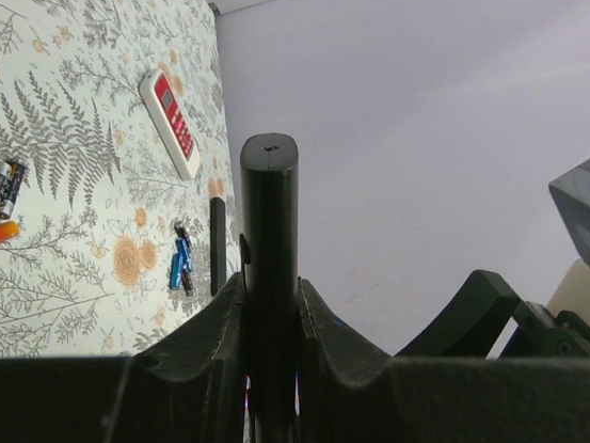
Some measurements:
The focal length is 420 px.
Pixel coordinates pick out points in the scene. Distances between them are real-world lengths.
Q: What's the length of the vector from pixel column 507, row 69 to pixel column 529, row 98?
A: 64 mm
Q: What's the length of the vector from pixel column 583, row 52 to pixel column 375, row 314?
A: 568 mm
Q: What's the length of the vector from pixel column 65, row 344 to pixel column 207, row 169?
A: 389 mm
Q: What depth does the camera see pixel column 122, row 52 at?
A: 428 mm
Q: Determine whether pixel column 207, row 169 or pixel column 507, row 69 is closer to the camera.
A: pixel column 207, row 169
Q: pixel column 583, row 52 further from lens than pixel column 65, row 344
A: yes
